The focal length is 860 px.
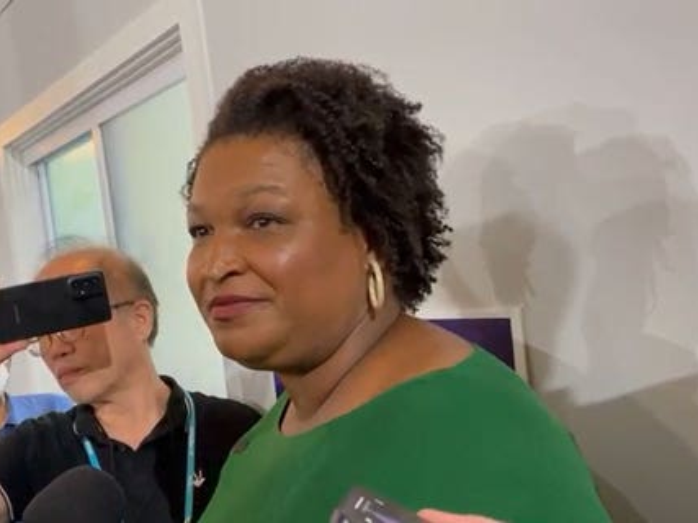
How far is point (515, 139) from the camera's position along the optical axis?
1022mm

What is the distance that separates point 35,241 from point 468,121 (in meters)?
2.04

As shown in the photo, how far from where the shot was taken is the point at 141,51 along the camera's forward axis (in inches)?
71.0

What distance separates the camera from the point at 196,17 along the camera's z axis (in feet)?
5.24

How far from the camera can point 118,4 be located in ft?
6.07

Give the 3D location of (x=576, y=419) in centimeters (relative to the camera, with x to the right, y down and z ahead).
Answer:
(26, 18, 101)

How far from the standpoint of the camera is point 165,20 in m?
1.68

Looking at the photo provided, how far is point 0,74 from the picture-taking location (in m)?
2.60

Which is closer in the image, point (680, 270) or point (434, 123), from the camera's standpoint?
point (680, 270)

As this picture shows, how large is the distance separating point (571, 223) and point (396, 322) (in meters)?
0.30

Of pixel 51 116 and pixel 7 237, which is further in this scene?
pixel 7 237

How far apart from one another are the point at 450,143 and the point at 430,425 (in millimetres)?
554

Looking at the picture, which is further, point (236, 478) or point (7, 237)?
point (7, 237)

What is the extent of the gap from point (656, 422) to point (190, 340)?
1366 mm

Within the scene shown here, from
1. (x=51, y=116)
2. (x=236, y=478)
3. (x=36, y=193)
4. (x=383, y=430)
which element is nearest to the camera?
(x=383, y=430)

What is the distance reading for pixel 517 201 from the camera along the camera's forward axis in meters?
1.03

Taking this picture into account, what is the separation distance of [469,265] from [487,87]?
0.22 meters

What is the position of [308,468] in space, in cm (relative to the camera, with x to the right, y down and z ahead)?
(-3, 17, 71)

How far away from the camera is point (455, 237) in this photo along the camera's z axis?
1.12 m

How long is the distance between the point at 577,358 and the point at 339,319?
15.1 inches

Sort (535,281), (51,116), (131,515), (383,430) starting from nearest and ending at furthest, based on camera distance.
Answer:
(383,430) → (535,281) → (131,515) → (51,116)

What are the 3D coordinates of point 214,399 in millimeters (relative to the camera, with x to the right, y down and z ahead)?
(-219, 225, 1391)

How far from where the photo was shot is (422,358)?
712mm
